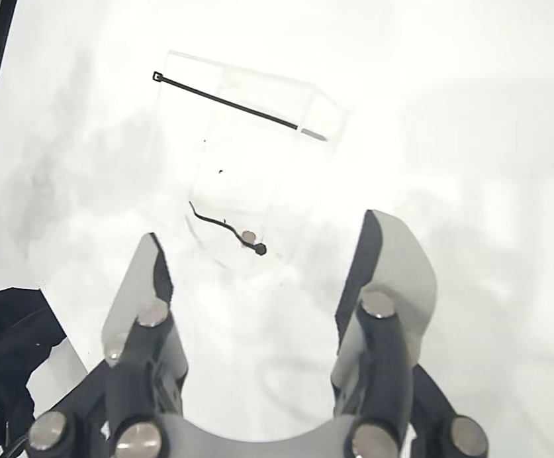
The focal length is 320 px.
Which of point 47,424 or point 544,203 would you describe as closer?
point 47,424

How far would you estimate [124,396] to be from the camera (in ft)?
0.224

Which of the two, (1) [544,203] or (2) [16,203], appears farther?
(2) [16,203]

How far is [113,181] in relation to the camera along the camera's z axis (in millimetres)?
269

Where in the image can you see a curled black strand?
[223, 226]

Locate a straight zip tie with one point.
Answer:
[239, 105]

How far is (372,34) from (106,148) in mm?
233

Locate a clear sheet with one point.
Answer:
(322,100)

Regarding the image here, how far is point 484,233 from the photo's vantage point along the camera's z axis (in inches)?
5.34

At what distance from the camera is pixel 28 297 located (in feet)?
3.082

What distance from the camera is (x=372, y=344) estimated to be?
0.245 feet

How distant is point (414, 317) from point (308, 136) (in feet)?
0.380

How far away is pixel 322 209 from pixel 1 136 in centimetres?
45.3

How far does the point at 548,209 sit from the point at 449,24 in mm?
88

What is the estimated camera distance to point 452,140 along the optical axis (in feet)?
0.452

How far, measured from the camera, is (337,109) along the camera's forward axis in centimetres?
16.3

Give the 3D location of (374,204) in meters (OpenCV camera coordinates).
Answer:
(0.048, -0.011, 0.158)

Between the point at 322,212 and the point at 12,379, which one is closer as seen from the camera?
the point at 322,212

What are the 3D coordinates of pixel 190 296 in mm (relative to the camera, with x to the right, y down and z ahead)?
(-63, 50, 233)

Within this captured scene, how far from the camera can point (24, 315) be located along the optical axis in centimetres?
90.5
